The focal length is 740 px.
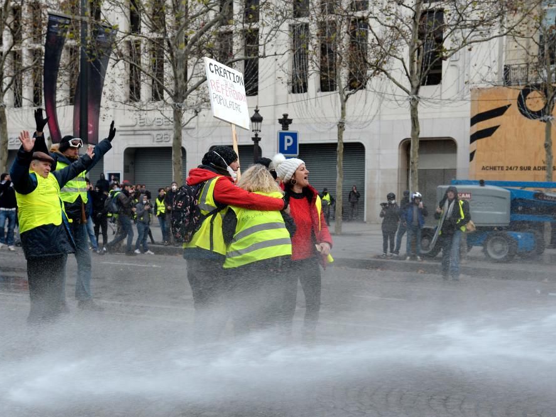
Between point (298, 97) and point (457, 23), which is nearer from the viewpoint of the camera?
point (457, 23)

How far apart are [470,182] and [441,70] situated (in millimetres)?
10630

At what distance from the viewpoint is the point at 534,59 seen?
72.0 feet

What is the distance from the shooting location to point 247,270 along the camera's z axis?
5013mm

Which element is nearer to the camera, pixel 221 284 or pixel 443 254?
pixel 221 284

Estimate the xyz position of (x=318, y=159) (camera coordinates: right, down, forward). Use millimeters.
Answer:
(1663, -1985, 30165)

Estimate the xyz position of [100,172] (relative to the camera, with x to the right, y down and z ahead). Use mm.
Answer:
(-8243, -1681, 34300)

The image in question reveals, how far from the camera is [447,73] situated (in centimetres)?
2599

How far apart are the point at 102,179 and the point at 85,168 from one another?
39.7 feet

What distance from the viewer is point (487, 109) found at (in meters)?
24.8

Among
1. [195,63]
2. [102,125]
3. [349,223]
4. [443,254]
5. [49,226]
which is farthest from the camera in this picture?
[102,125]

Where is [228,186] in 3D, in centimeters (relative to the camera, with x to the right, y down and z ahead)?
(-33, -15, 493)

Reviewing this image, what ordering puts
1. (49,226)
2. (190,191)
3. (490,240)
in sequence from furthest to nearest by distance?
(490,240) > (49,226) > (190,191)

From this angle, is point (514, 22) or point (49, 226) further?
point (514, 22)

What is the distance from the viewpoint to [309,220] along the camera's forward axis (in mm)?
5863

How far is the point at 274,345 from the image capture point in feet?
17.4

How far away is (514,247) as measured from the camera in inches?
557

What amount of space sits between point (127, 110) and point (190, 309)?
25.6m

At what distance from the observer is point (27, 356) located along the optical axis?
518 cm

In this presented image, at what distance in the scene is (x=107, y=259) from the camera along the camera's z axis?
14395 millimetres

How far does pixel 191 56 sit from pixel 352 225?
30.7 ft

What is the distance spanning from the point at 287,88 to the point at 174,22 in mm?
11071

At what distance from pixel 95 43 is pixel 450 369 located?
13648mm
